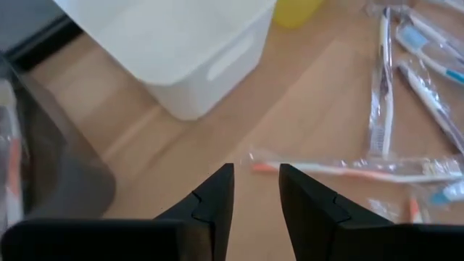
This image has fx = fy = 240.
To bring the tool in line with the toothbrush near (432,104), nudge it right.
Looking down the gripper's axis, the fingertips are behind the toothbrush near (432,104) by 127 mm.
